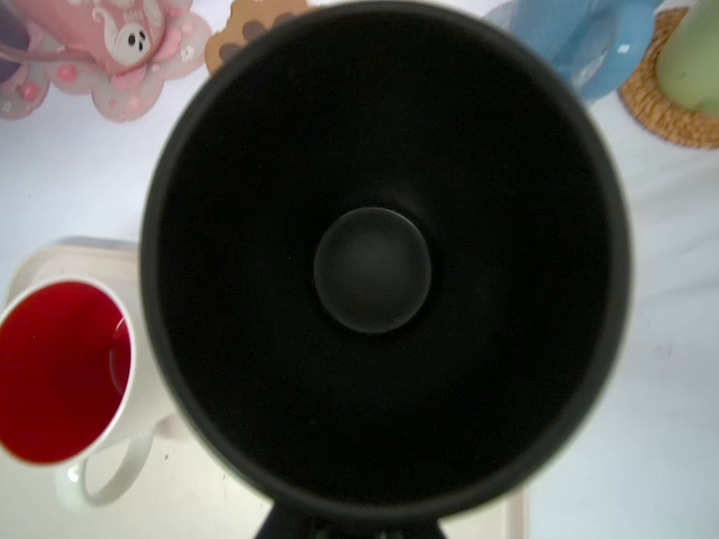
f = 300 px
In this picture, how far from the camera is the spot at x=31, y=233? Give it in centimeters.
24.1 centimeters

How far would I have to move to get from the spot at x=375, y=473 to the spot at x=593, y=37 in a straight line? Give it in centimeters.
21.6 centimeters

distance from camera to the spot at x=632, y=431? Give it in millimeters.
202 millimeters

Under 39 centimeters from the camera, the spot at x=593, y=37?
yes

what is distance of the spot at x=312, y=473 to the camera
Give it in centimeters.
6.2 centimeters

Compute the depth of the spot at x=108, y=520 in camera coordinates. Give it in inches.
8.1 inches

